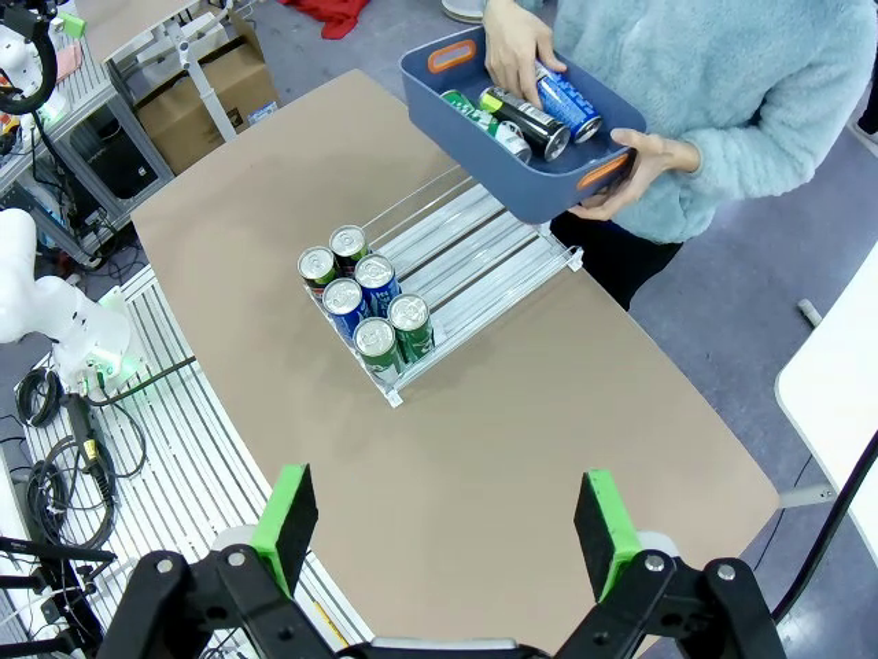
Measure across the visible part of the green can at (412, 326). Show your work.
Real span ~ 4.4 cm
Edge pixels: (397, 332), (430, 319)
Span in the image = sqrt((430 - 397)**2 + (332 - 319)**2) = 35 px
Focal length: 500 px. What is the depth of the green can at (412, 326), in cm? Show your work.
Depth = focal length * real span / span in the image = 500 * 4.4 / 35 = 62.9 cm
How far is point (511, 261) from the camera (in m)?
0.782
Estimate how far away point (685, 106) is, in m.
0.539
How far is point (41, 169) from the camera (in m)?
1.576
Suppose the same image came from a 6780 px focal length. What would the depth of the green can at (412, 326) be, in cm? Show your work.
Depth = focal length * real span / span in the image = 6780 * 4.4 / 35 = 852.3 cm
